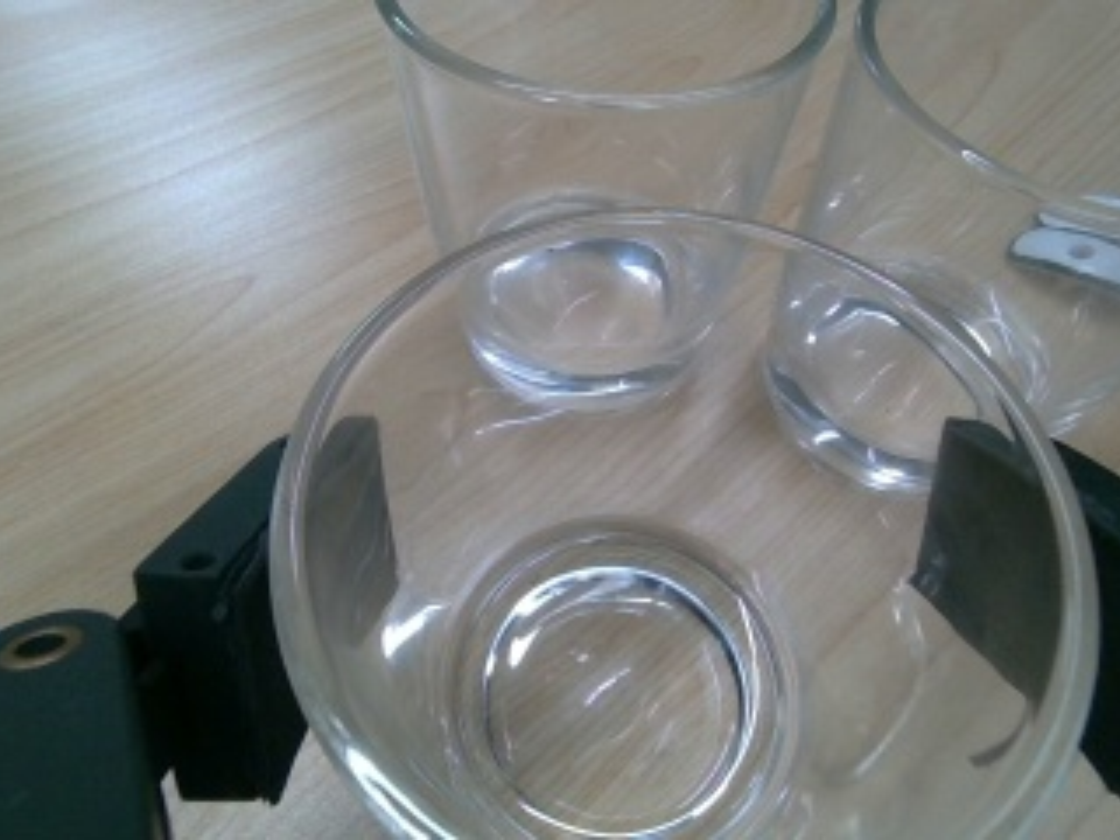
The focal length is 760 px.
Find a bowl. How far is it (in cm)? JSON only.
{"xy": [673, 614], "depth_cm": 14.2}
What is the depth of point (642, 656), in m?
0.144
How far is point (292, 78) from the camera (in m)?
0.239
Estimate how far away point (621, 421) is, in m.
0.172
